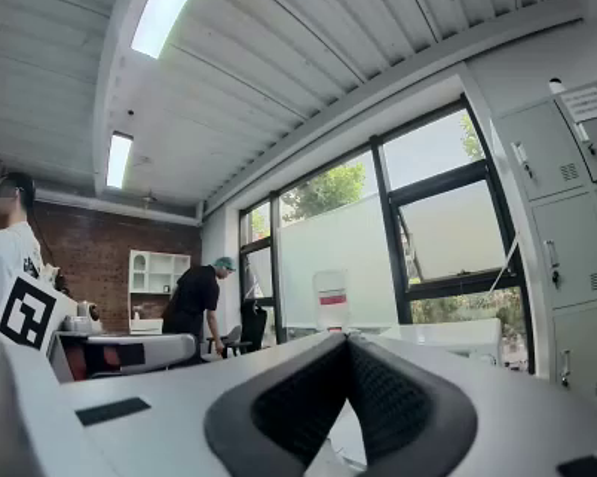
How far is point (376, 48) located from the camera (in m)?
1.386

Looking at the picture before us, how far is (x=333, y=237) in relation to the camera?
8.020 ft

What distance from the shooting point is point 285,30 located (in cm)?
131.1

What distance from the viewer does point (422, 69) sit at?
4.318 ft

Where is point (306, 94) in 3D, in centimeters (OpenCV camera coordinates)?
(3.3, -138.9, 194.6)

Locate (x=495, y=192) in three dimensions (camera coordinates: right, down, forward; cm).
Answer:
(136.0, -31.5, 117.5)

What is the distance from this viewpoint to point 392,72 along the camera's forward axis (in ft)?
4.979

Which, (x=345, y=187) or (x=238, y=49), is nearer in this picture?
(x=238, y=49)

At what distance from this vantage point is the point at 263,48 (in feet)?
4.803

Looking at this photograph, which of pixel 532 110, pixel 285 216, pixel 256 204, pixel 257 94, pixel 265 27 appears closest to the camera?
pixel 532 110

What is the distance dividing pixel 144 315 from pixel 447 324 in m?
4.319

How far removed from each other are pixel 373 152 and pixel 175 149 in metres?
2.440

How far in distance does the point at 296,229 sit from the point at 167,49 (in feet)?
7.610

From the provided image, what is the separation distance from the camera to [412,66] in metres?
1.380

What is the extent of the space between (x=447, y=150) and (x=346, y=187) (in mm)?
1116

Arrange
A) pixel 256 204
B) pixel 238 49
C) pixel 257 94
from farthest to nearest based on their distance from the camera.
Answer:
pixel 256 204 → pixel 257 94 → pixel 238 49

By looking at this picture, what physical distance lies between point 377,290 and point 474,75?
6.553 feet

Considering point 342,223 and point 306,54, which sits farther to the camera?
point 342,223

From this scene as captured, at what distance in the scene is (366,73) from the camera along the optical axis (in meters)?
1.659

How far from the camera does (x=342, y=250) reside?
2.333 metres

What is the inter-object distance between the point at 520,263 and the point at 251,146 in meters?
2.997

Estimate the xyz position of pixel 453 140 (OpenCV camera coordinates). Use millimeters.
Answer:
(1297, -844, 1515)

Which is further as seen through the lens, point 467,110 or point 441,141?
point 441,141
